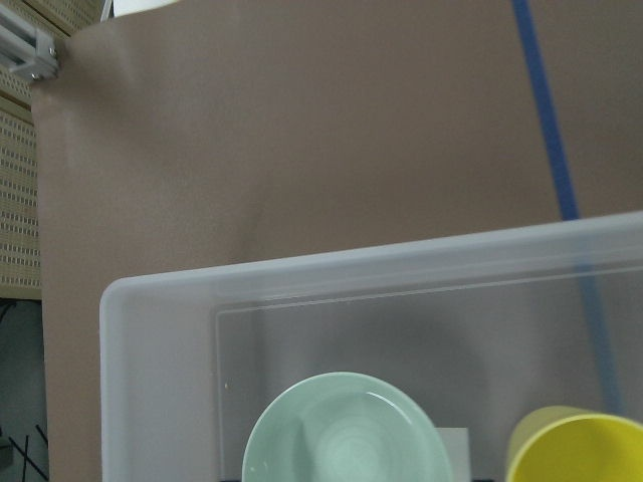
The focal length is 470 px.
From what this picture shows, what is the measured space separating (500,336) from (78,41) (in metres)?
0.417

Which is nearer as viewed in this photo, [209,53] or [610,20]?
[610,20]

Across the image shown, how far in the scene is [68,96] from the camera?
40.2 centimetres

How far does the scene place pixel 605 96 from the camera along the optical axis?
0.291 metres

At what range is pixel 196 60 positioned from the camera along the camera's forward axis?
37.4 centimetres

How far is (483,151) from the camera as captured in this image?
1.002ft

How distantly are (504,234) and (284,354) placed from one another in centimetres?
17.6

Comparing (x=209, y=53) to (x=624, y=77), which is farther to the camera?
(x=209, y=53)

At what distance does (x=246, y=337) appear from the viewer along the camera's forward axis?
32.9 centimetres

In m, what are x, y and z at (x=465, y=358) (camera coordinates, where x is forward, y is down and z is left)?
(0.290, 0.072, -0.089)

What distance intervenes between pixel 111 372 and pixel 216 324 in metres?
0.097

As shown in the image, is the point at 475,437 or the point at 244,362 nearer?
the point at 475,437

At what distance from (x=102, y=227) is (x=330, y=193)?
18.7 cm

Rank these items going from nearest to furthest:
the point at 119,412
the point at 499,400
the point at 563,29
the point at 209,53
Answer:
the point at 119,412, the point at 499,400, the point at 563,29, the point at 209,53

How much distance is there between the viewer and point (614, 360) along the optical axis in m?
0.270

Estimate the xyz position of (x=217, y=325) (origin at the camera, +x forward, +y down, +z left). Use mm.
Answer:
(334, 59, 75)

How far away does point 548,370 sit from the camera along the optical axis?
0.278 metres

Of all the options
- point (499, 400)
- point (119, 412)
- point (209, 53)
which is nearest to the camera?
point (119, 412)

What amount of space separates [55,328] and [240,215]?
6.96 inches

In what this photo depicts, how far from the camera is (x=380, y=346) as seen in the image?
0.304 meters

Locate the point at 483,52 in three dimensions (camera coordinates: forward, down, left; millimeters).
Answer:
(314, -129, -109)

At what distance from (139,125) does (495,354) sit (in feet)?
1.040

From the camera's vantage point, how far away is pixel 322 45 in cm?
34.7
